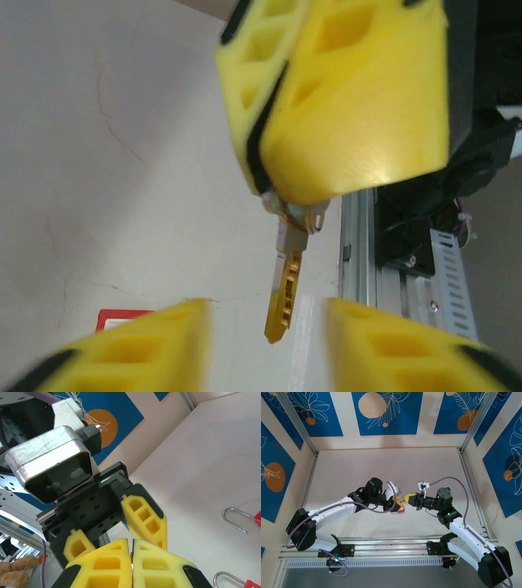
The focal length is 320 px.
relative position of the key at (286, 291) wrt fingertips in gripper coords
right: 0.4 cm, up: 2.0 cm and back: 1.1 cm
